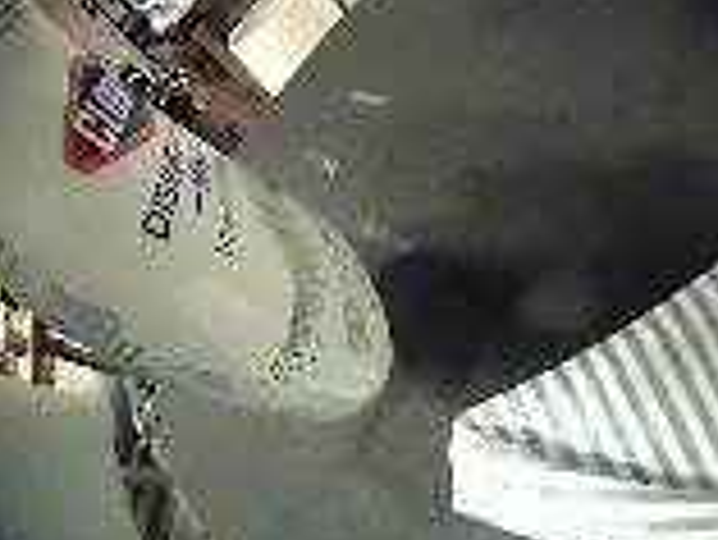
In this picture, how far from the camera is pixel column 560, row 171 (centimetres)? 15.5 centimetres
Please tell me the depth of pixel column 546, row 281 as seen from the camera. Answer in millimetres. 151 millimetres
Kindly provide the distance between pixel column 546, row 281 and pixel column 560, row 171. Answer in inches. 2.4 inches
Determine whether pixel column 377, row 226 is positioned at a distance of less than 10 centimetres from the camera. no
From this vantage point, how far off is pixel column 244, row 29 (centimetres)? 77.4 centimetres
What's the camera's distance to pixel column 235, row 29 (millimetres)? 813 millimetres
